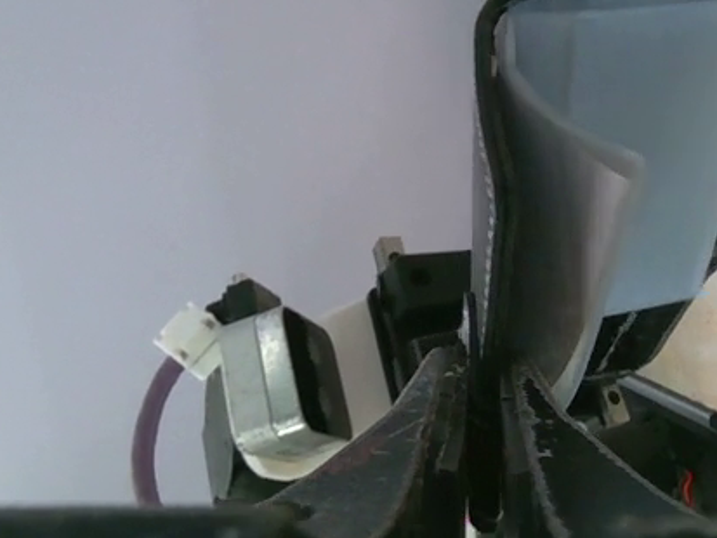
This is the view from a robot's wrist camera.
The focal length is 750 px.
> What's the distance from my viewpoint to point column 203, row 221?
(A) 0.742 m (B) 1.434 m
(A) 0.742 m
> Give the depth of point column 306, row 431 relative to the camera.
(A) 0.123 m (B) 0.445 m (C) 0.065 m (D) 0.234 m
(D) 0.234 m
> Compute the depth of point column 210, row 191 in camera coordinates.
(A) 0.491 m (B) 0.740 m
(B) 0.740 m
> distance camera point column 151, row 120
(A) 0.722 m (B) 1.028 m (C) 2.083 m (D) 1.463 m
(A) 0.722 m
